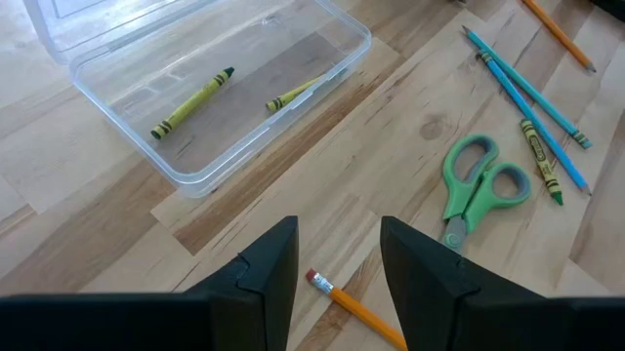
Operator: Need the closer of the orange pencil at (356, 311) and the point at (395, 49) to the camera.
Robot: The orange pencil at (356, 311).
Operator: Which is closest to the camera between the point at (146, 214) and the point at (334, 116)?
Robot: The point at (146, 214).
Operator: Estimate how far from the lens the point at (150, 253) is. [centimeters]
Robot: 20.2 centimetres.
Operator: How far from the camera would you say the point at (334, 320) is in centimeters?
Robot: 20.6 centimetres.
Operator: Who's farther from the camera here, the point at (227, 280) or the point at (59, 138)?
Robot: The point at (59, 138).
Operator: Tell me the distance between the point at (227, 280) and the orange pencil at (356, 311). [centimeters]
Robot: 16.5 centimetres.
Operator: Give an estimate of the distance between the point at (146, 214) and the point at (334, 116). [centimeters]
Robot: 16.7 centimetres.
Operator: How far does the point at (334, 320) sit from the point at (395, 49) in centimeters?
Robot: 27.3 centimetres.
